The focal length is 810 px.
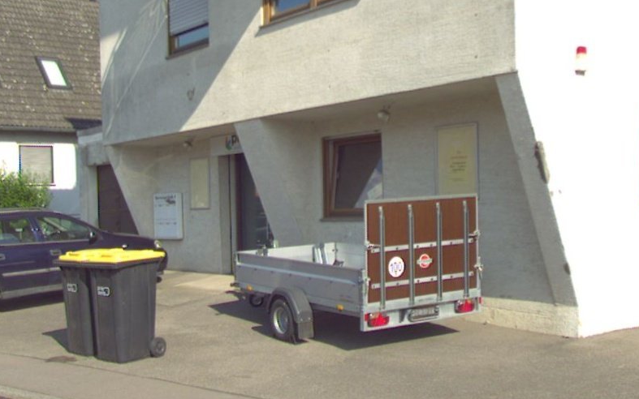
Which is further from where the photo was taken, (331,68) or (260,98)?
(260,98)

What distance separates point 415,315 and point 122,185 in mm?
10175

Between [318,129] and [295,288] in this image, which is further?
[318,129]

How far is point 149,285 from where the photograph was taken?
26.2 ft

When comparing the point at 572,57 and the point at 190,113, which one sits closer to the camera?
the point at 572,57

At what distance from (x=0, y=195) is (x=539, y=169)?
677 inches

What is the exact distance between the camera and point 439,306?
848 centimetres

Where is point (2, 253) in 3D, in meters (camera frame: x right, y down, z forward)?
(-4.63, 0.76, 11.37)

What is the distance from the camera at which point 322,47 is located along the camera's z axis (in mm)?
10187

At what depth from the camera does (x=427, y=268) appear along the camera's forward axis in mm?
8375

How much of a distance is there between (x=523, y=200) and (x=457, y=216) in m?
1.01

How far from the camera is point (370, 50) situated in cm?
952

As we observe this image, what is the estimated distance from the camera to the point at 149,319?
795 centimetres

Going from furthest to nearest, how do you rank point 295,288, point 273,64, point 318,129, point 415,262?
point 318,129, point 273,64, point 295,288, point 415,262

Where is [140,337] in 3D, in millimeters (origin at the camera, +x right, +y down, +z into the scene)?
(-1797, 1340, 7906)

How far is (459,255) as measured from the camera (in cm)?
864

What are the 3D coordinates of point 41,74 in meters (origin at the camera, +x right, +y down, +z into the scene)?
(-9.04, -3.97, 25.65)

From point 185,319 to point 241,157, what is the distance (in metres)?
4.16

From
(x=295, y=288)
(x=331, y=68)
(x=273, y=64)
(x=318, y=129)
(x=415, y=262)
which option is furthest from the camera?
(x=318, y=129)

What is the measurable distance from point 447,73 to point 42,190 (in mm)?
16467

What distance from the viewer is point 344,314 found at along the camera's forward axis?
326 inches

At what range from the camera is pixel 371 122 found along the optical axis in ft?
35.9

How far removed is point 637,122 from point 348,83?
10.6ft
